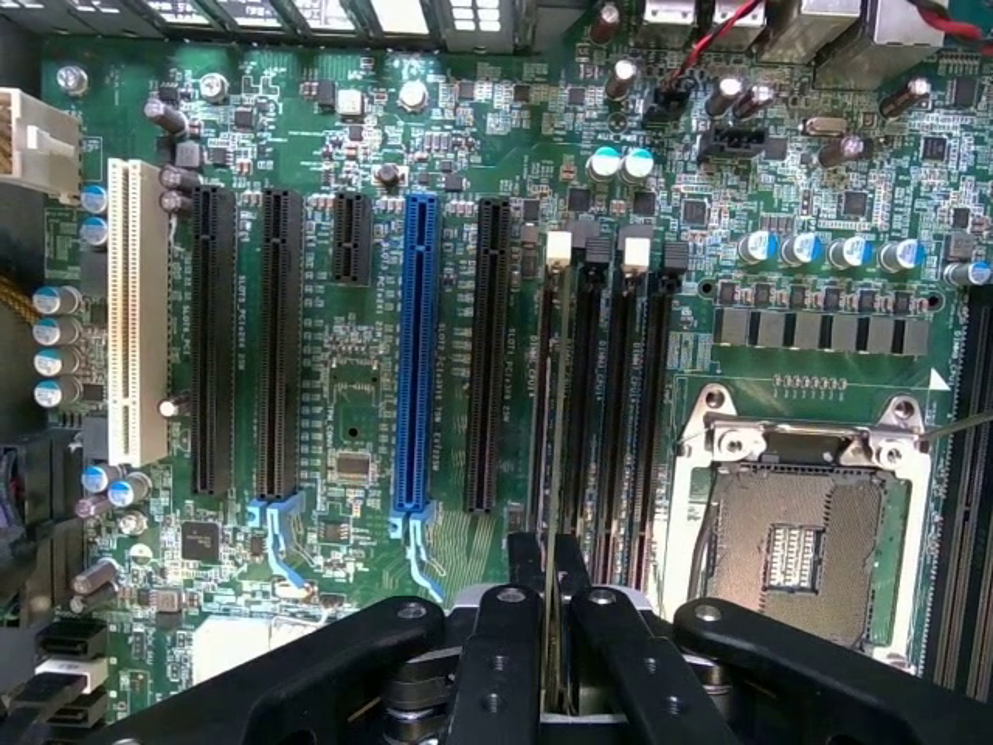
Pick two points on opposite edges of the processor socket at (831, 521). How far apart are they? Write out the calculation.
Actual size ~ 7.8 cm
Edges: (667, 504), (922, 531)
Size in the image = sqrt((922 - 667)**2 + (531 - 504)**2) = 256 px
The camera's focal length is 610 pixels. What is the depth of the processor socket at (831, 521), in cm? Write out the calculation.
Distance from the camera = focal length * actual size / size in the image = 610 * 7.8 / 256 = 18.6 cm
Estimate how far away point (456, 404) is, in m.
0.18
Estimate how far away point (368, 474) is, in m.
0.19
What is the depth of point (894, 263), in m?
0.17
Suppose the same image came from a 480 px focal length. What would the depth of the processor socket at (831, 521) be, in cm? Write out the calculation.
Distance from the camera = focal length * actual size / size in the image = 480 * 7.8 / 256 = 14.6 cm
